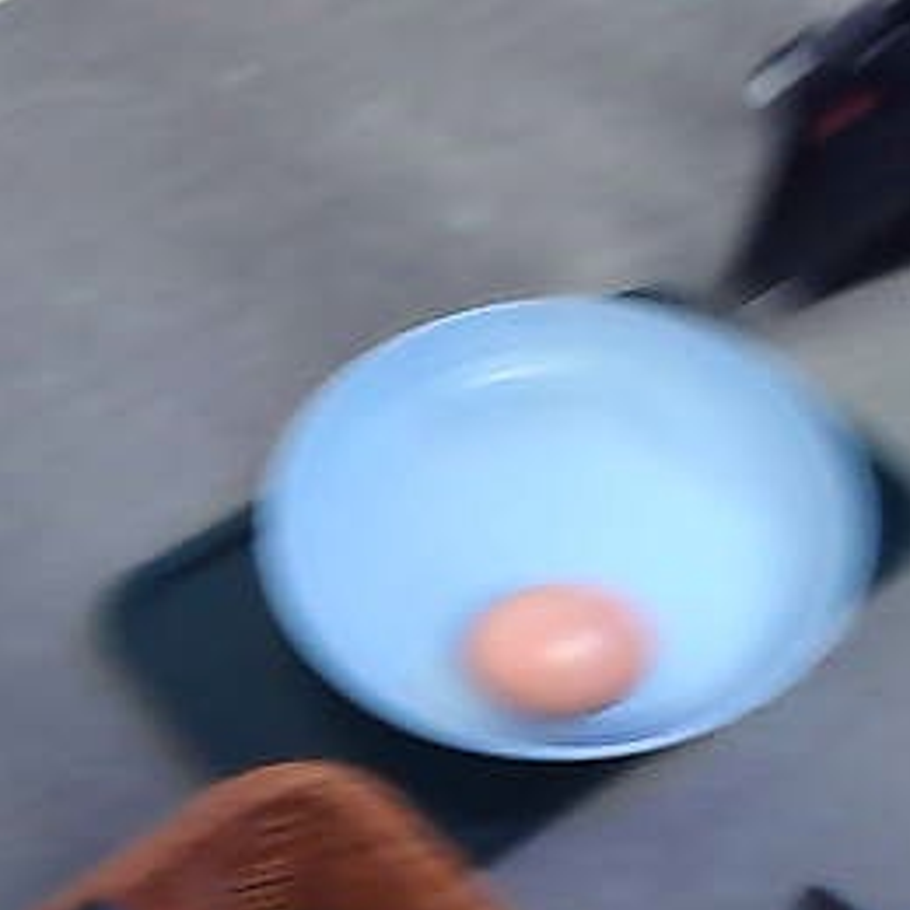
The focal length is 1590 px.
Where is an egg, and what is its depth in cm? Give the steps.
Position in the image: (554, 652)
Edge pixels: (463, 651), (652, 651)
Size in pixels = 652 - 463 = 189 px
True size ≈ 6.4 cm
Depth = focal length * true size / size in pixels = 1590 * 6.4 / 189 = 53.8 cm
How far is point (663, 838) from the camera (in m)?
0.51
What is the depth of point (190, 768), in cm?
53.3
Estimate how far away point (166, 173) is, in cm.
72.6
